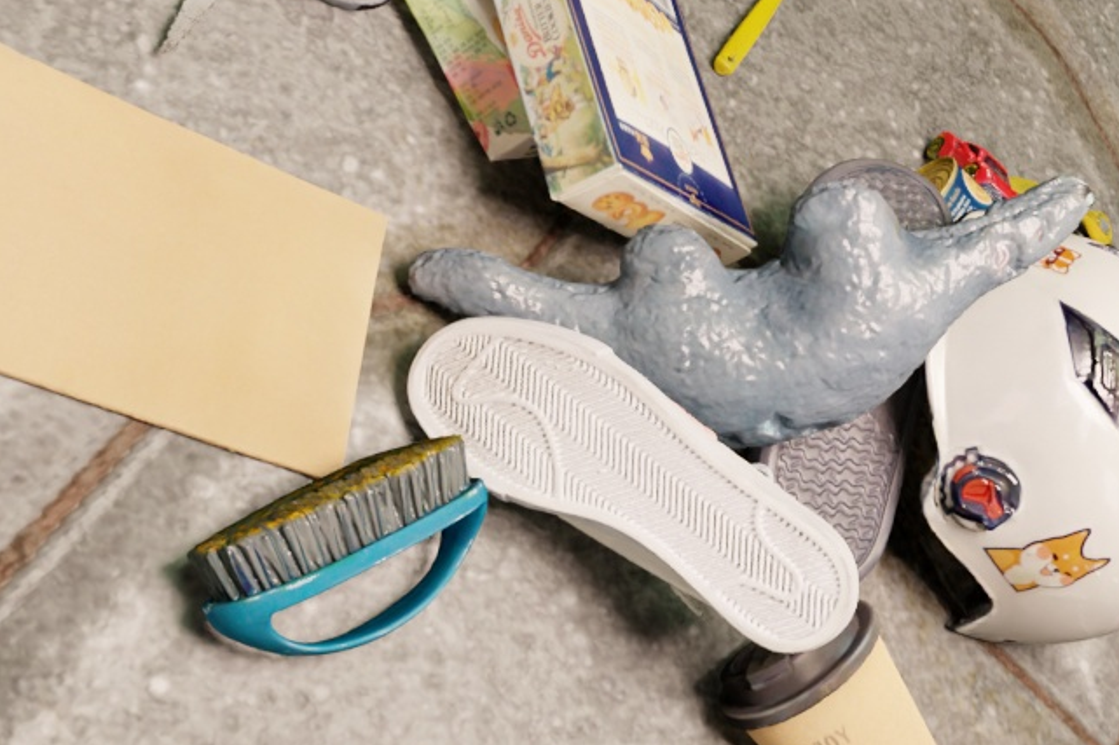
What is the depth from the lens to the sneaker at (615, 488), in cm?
77.8
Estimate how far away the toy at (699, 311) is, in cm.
83.0
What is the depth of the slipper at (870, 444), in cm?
94.1
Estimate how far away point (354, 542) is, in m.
0.662
